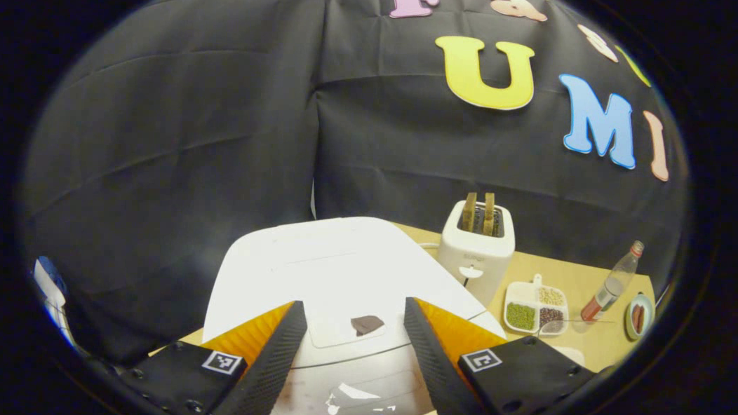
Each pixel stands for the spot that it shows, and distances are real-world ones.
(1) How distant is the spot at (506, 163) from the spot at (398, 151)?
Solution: About 12.8 inches
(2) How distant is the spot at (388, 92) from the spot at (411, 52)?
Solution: About 6.8 inches
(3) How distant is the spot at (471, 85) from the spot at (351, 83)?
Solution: About 14.4 inches
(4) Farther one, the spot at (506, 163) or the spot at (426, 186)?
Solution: The spot at (426, 186)
